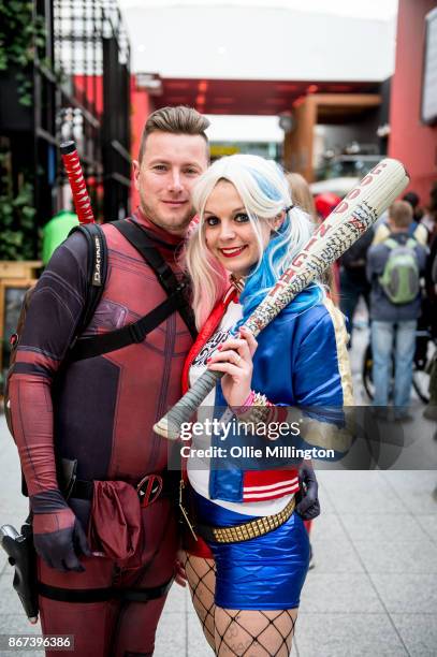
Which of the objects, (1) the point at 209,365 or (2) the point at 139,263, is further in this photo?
(2) the point at 139,263

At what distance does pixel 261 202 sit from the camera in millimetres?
1536

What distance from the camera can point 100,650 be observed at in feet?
5.47

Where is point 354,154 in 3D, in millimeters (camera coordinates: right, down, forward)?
(4340, -5553, 20812)

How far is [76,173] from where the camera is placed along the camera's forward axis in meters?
1.87

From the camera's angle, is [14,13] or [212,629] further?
[14,13]

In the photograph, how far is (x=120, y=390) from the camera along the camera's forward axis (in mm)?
1611

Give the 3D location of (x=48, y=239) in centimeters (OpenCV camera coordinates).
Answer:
(-128, -67, 493)

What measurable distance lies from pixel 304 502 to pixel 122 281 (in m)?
0.76

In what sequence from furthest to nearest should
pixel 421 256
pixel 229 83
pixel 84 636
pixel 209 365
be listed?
pixel 229 83 > pixel 421 256 > pixel 84 636 > pixel 209 365

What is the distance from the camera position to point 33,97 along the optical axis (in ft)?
18.7

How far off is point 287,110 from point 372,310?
22423 mm

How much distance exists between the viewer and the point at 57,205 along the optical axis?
25.9ft

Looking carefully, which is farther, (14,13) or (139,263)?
(14,13)

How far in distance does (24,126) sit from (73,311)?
4.73 metres

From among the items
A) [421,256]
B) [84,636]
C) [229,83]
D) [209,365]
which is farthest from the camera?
[229,83]

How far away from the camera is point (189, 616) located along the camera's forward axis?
2842 millimetres

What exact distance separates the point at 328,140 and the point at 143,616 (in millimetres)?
25319

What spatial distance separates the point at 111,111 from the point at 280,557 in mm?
9329

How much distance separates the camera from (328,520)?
12.6ft

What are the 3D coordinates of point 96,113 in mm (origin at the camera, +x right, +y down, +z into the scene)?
(-2034, -3577, 10867)

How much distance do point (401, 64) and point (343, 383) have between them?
11.9 m

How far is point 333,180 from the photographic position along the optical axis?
16656 millimetres
